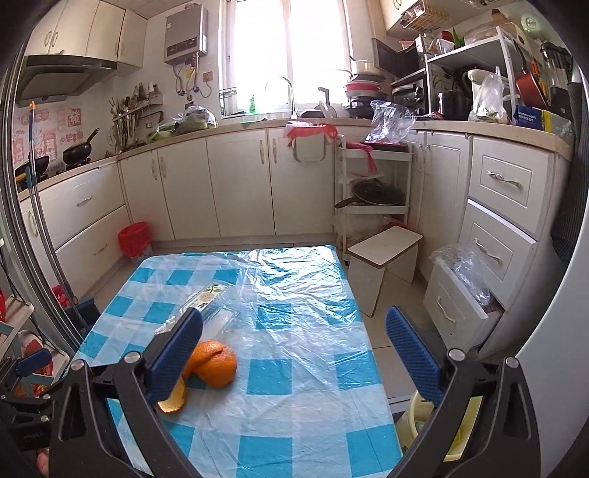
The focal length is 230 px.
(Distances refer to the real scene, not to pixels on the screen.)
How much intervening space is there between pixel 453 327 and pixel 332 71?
185.7 cm

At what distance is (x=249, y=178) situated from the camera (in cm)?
127.3

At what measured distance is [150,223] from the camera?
1409 mm

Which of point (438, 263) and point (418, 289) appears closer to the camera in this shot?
point (438, 263)

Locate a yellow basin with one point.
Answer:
(469, 428)

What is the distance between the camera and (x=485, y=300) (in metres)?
0.47

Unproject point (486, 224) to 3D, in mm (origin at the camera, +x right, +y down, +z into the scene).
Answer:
(590, -68, 509)

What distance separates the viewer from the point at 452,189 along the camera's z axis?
2.225 ft

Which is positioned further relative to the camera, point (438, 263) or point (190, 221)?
point (190, 221)

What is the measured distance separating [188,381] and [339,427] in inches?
7.70

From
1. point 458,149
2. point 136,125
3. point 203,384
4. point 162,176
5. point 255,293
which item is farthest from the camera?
point 136,125

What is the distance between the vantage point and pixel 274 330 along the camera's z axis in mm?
324

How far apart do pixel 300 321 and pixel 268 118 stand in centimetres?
164.5

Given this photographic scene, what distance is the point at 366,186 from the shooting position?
45.22 inches

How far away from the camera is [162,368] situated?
0.07 metres

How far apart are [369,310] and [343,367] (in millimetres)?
675

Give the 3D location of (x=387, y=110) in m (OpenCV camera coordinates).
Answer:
(0.437, -0.641, 0.862)

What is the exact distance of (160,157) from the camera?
119.9 centimetres
